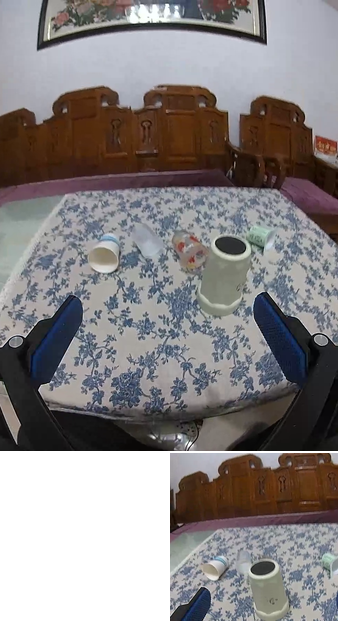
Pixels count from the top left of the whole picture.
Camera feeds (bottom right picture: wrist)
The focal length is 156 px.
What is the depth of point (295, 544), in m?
0.681
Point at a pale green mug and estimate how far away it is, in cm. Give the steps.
Position in the image: (268, 590)
Endpoints: (252, 593), (284, 586)
Apparent size = √((284 − 252)² + (593 − 586)²) = 33 px
Physical size ≈ 7.1 cm
Depth = focal length × physical size / apparent size = 156 × 7.1 / 33 = 33.6 cm
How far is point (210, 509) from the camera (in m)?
1.750
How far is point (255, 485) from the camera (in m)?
1.536
